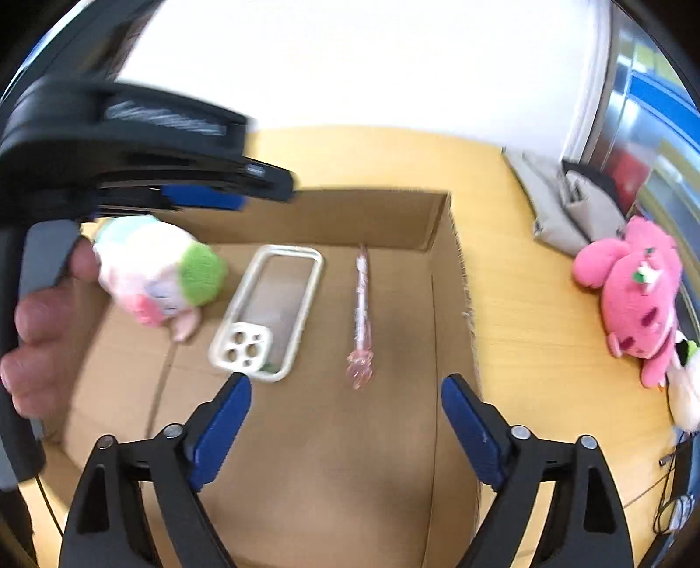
What distance separates the grey pouch near (565, 210) from the camera (centimetres)? Return JSON. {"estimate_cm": 31.2}
Is the small pastel plush near (158, 271) less than 10 centimeters away from where the picture was taken? Return JSON. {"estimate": false}
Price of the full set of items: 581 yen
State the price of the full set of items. The full set of items costs 581 yen.
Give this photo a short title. Gripper Over a Box of Trinkets
Tell me how far into the scene the white phone case near (267, 306) sits, measured from the camera. Measure in centimetres. Return JSON. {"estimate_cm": 25.4}
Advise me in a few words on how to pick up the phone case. Grip it gently by the edges
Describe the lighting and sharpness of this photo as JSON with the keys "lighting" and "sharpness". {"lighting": "bright", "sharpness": "slightly soft"}
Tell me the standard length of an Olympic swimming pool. 50 metres
Which is nearer to the camera, would you say: the surface at (407, 523) or the pink pen near (362, 315)? Return JSON. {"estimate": "surface at (407, 523)"}
